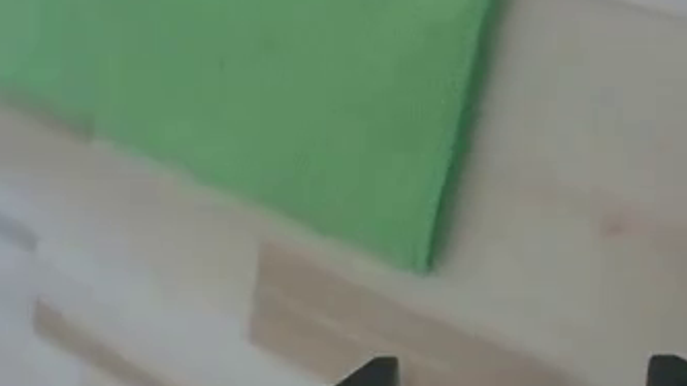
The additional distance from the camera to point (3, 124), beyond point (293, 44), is 8 centimetres.
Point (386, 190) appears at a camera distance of 19 centimetres.
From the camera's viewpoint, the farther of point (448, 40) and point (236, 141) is point (236, 141).
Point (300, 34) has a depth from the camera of 19 centimetres.
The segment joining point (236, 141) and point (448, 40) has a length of 8 centimetres.
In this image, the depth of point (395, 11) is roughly 18 centimetres.
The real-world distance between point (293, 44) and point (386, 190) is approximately 5 centimetres.
